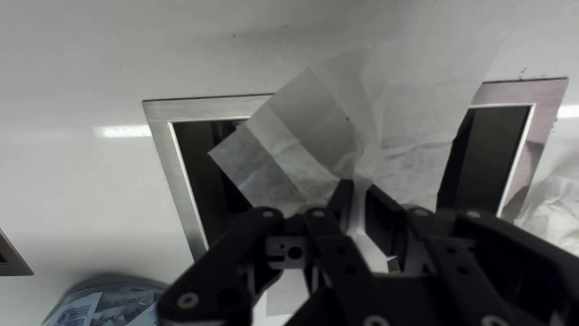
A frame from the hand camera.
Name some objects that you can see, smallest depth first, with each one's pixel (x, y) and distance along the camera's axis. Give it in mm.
silver metal frame: [545, 96], 218 mm
silver metal frame: [544, 97], 218 mm
crumpled white plastic bag: [550, 213], 247 mm
clear plastic bag: [102, 302], 328 mm
silver metal frame: [15, 265], 357 mm

